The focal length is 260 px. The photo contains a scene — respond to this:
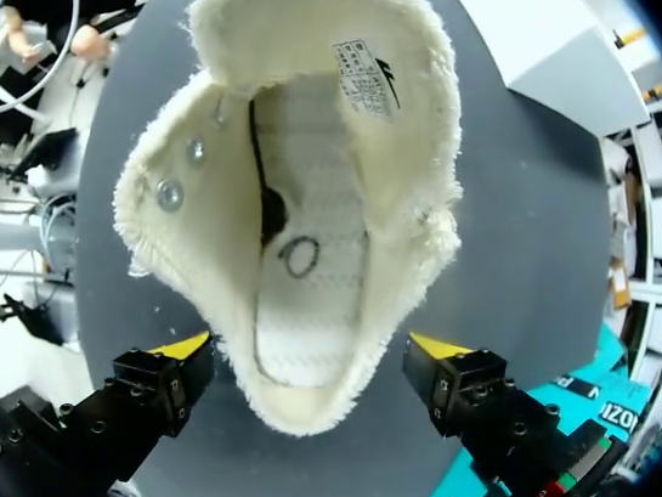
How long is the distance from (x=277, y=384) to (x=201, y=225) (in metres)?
0.11

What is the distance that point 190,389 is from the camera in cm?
7.8

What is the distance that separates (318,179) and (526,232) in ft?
0.63

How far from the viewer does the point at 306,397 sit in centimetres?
13.8

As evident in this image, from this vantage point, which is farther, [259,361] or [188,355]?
[259,361]

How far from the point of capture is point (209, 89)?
64mm

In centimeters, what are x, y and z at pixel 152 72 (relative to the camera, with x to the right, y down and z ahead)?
(-14.7, -15.1, 13.9)

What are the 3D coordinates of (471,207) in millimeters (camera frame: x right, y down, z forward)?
(109, -31, 176)

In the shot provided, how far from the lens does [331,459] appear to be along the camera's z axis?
0.16 m

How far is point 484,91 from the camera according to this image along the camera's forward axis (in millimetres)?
179

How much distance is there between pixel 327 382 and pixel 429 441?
0.442 ft

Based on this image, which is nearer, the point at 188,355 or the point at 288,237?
the point at 188,355

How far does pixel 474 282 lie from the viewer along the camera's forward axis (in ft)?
0.58

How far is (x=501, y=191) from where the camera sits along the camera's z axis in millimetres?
180

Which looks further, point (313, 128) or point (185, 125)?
point (313, 128)

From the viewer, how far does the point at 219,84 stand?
6.6cm

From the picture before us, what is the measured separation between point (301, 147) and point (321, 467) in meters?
0.25

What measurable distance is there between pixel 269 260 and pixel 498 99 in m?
0.26

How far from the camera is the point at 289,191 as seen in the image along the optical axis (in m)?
0.15

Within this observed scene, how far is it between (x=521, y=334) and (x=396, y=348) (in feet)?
0.46

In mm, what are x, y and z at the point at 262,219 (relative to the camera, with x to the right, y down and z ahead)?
(-39, -17, 145)
